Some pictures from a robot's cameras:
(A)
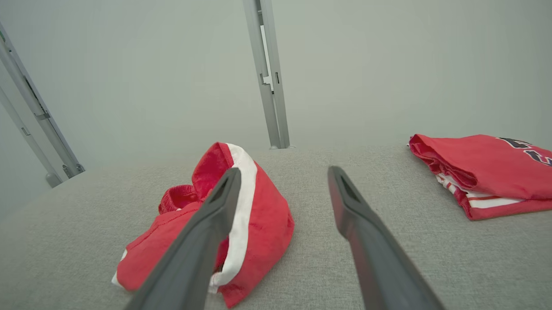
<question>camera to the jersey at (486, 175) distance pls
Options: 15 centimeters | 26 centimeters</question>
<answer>26 centimeters</answer>
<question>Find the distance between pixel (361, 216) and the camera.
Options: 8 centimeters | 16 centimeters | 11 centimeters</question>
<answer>8 centimeters</answer>
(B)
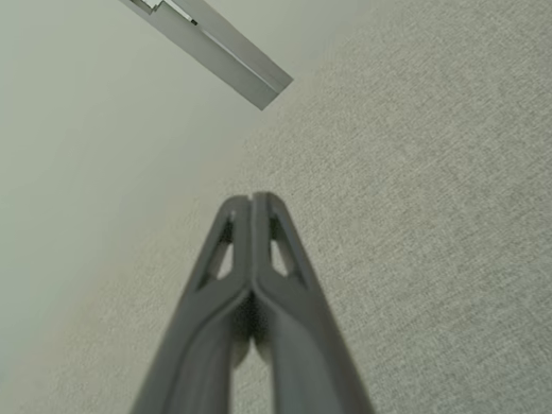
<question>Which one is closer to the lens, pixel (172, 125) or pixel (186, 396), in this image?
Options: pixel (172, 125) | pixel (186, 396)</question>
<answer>pixel (186, 396)</answer>
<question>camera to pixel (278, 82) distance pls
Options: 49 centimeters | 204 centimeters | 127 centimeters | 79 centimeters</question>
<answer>79 centimeters</answer>
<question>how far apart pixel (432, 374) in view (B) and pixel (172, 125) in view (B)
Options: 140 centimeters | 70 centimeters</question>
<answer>70 centimeters</answer>
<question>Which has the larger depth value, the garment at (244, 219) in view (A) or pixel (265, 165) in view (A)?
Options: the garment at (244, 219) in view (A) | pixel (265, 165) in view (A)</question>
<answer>pixel (265, 165) in view (A)</answer>
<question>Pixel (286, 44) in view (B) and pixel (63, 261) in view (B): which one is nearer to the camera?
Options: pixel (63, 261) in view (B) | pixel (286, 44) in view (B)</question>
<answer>pixel (286, 44) in view (B)</answer>
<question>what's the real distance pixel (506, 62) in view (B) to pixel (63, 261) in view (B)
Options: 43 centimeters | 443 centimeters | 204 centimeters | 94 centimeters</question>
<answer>94 centimeters</answer>
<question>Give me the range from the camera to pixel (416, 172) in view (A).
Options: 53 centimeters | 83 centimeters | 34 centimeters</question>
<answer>34 centimeters</answer>
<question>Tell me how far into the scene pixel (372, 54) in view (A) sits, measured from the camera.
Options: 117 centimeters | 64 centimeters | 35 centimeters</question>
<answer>64 centimeters</answer>
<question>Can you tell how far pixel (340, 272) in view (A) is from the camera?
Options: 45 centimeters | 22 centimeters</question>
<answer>22 centimeters</answer>
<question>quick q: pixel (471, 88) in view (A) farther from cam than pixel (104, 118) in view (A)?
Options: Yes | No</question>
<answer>No</answer>
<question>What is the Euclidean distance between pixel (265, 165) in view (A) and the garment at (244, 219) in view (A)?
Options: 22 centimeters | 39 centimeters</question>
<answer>22 centimeters</answer>
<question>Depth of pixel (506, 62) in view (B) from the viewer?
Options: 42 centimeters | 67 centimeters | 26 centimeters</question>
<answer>26 centimeters</answer>
